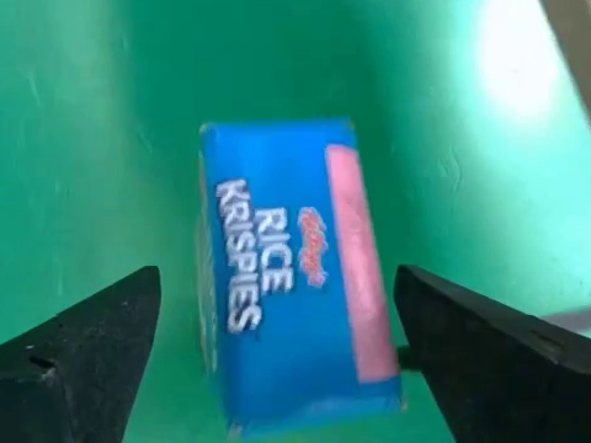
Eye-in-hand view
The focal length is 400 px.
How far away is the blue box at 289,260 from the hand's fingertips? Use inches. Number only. 0.8
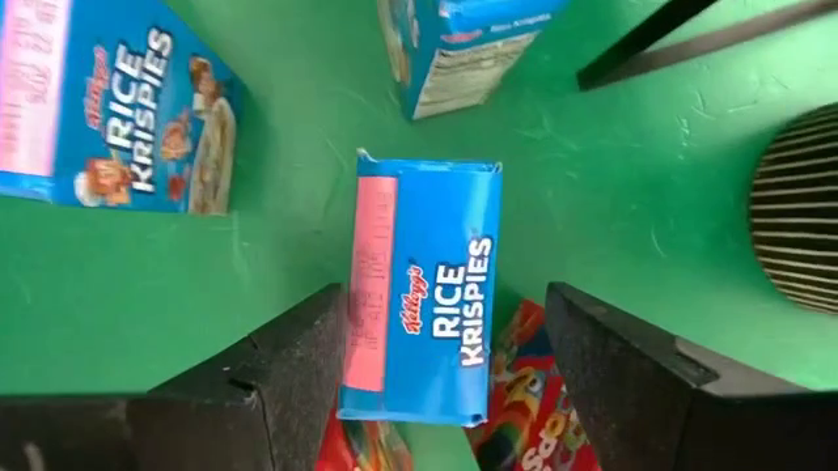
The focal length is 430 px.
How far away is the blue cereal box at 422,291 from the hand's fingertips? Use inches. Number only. 0.4
